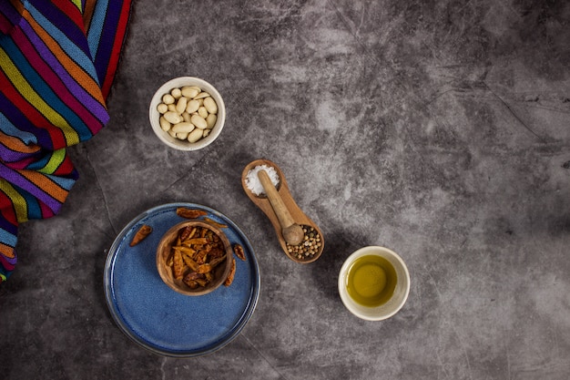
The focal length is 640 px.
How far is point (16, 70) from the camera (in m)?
0.692
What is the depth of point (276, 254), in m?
0.751
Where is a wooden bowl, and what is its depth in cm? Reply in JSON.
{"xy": [167, 252], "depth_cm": 69.7}
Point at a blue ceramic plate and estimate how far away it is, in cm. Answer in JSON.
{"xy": [172, 307], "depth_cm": 73.3}
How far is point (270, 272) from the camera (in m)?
0.753
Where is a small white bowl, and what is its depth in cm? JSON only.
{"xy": [180, 85], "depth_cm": 70.9}
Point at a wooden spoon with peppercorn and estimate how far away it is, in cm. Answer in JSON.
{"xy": [282, 212], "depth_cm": 70.9}
